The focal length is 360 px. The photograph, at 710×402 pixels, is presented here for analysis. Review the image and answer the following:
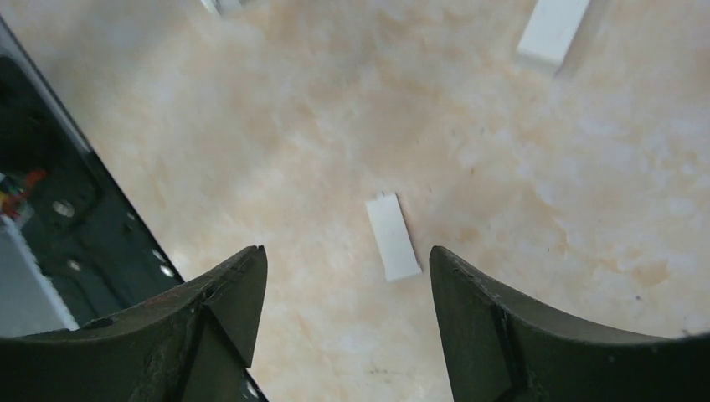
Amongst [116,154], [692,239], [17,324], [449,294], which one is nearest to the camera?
[449,294]

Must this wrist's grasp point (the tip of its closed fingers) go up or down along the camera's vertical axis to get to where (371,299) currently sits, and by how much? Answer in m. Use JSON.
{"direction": "down", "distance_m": 0.052}

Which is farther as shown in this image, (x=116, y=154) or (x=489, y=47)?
(x=116, y=154)

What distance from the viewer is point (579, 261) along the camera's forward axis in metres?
0.24

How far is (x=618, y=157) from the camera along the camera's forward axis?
0.23m

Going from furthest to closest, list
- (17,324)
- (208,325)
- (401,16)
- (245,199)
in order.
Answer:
(17,324) → (245,199) → (401,16) → (208,325)

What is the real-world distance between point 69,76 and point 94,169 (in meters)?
0.10

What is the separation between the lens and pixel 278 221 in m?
0.29

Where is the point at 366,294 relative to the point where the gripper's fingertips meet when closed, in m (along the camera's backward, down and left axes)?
(-0.124, 0.048, -0.012)

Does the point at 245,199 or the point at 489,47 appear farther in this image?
the point at 245,199

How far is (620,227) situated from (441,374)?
155mm

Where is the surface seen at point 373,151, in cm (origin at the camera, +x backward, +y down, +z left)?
(-27.3, -3.9, -1.3)

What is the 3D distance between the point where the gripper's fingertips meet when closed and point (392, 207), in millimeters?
125

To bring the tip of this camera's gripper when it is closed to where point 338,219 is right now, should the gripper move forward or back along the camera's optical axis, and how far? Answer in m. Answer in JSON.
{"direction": "forward", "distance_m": 0.131}

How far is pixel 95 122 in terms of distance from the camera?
0.34 m

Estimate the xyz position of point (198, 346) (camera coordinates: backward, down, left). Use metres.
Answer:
(-0.084, 0.034, 0.037)

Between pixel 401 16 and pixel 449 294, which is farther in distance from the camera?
pixel 401 16

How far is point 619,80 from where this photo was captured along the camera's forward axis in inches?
9.09

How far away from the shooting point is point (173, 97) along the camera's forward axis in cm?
32.1

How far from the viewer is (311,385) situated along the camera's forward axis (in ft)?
0.93

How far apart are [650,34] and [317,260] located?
270 millimetres

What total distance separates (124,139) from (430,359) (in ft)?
1.08

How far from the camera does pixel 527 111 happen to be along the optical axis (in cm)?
24.5

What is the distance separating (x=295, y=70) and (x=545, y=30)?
0.589 feet

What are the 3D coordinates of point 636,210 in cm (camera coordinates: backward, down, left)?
(-22.7, 0.5, -17.9)

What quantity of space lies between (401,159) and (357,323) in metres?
0.13

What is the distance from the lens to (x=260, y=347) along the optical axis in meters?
0.30
